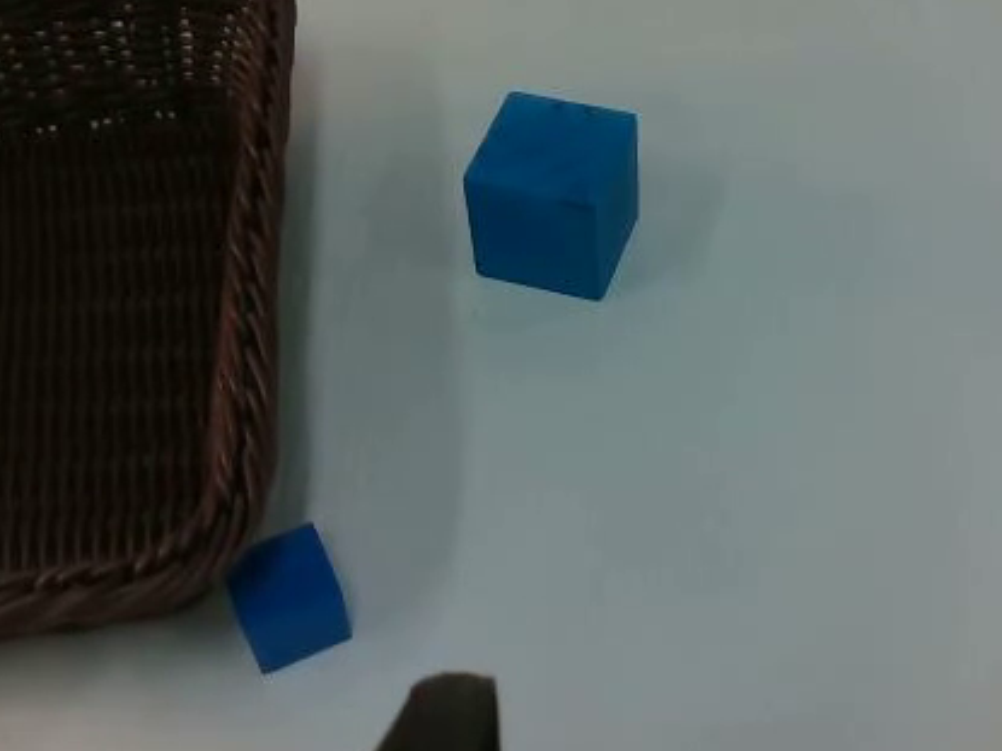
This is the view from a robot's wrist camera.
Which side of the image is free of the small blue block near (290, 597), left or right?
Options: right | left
right
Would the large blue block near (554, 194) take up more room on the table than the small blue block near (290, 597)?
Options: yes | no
yes
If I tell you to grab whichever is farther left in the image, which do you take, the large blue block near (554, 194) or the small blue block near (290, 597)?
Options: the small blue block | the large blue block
the small blue block
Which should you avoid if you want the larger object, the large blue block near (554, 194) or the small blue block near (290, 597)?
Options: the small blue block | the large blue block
the small blue block
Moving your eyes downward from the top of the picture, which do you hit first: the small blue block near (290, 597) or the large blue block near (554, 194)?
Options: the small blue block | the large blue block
the large blue block
